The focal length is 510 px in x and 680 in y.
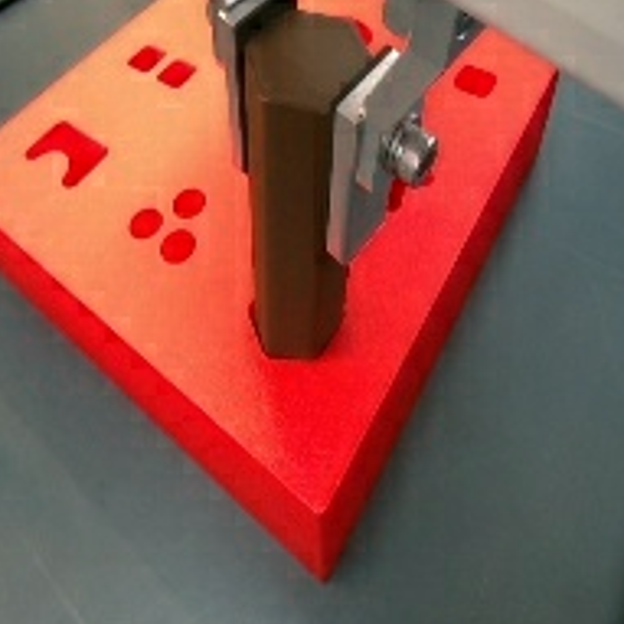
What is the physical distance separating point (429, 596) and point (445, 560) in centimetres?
1.2

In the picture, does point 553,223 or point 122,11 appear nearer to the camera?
point 553,223

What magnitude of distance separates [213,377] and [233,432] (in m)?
0.019

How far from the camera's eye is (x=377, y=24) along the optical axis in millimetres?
305

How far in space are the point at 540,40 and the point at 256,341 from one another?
13.7 cm

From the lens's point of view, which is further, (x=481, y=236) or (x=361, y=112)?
(x=481, y=236)

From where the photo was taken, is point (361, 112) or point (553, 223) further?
point (553, 223)

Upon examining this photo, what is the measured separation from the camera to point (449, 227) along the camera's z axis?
0.215 m

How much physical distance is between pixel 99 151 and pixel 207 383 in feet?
0.404

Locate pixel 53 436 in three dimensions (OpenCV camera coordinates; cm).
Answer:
(-12.0, 4.3, 22.9)

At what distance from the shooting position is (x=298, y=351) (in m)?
0.182

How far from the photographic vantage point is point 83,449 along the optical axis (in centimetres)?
22.6

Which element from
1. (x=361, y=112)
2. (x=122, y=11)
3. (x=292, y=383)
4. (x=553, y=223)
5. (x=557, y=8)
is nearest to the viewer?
(x=557, y=8)

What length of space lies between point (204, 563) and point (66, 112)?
0.190 meters

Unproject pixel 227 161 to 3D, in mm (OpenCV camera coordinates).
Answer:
(-40, -54, 238)

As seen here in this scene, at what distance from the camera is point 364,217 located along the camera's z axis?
142 millimetres

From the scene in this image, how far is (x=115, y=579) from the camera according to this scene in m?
0.199

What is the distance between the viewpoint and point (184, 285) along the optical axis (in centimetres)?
20.3

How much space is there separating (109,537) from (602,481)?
20.1cm

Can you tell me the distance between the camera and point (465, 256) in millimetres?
221

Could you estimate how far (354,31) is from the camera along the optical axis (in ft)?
0.457

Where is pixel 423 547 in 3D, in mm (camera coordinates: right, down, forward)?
(43, 68, 202)

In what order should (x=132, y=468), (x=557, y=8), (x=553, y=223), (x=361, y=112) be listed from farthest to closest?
(x=553, y=223) > (x=132, y=468) > (x=361, y=112) > (x=557, y=8)
